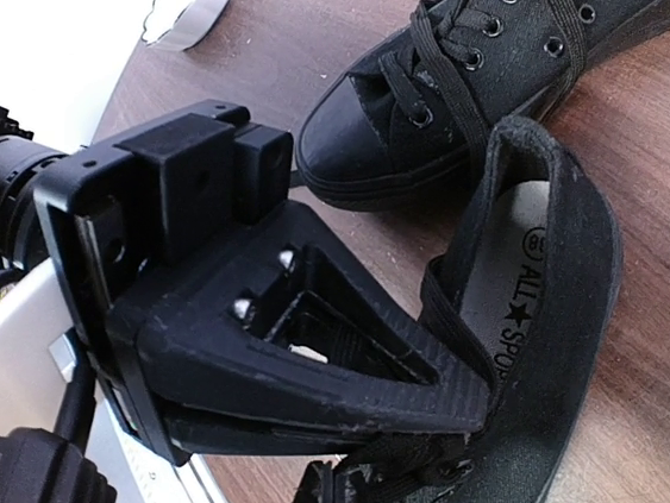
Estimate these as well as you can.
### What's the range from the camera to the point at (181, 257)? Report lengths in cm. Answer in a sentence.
It's about 8.8 cm away.

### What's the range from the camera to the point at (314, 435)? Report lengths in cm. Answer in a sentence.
It's about 8.9 cm away.

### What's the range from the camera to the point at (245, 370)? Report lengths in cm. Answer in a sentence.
It's about 7.4 cm away.

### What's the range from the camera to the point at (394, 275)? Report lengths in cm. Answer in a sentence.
It's about 20.4 cm away.

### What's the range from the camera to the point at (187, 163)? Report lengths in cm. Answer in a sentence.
It's about 8.0 cm away.

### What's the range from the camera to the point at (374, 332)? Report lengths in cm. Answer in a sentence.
It's about 10.5 cm away.

